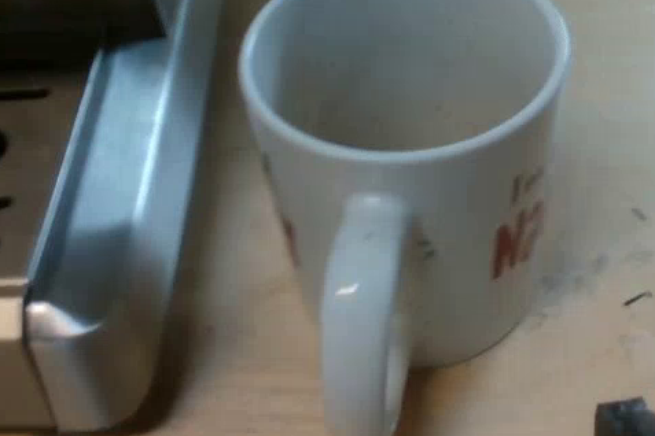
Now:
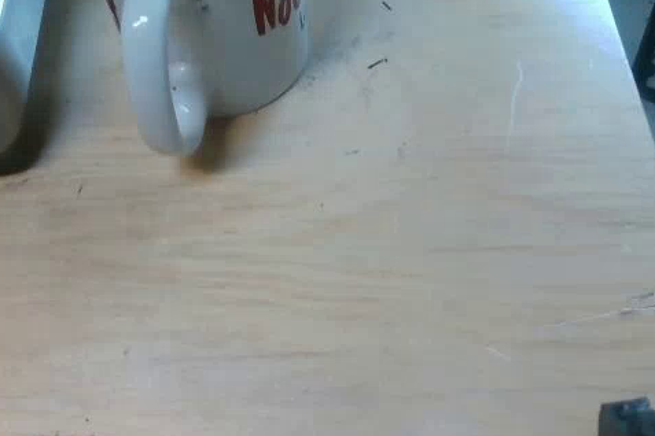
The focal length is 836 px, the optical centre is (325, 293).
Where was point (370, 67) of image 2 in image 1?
[626, 304]
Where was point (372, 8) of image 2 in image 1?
[619, 216]
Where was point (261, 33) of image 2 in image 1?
[496, 276]
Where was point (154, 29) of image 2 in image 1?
[370, 302]
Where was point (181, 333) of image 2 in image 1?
out of view
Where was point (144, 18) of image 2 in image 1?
[356, 285]
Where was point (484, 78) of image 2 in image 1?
out of view
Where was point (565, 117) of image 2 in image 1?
out of view
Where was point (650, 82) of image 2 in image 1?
out of view
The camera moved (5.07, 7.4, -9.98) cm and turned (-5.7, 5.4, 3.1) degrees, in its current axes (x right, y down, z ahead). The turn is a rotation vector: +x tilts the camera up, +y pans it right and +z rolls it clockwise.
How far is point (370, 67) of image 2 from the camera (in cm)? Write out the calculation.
Same point in image 1: (626, 304)
Lens distortion: small
With the camera's turn undone = (626, 304) rotated by (5.7, -5.4, -3.1) degrees = (539, 208)
Shift in x = 539 - 370 = 169 px
Pixels from centre = 539 - 325 = 214 px
Depth = (focal length * move right - pixels from centre * move ahead) / shift = (836 * 5.07 - 214 * (-9.98)) / 169 = (4238.52 - (-2135.72)) / 169 = 6374.24 / 169 = 37.7 cm
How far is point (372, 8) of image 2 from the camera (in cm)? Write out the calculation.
Same point in image 1: (619, 216)
Lens distortion: small
With the camera's turn undone = (619, 216) rotated by (5.7, -5.4, -3.1) degrees = (530, 121)
Shift in x = 530 - 372 = 158 px
Pixels from centre = 530 - 325 = 205 px
Depth = (focal length * move right - pixels from centre * move ahead) / shift = (836 * 5.07 - 205 * (-9.98)) / 158 = (4238.52 - (-2045.9)) / 158 = 6284.42 / 158 = 39.8 cm
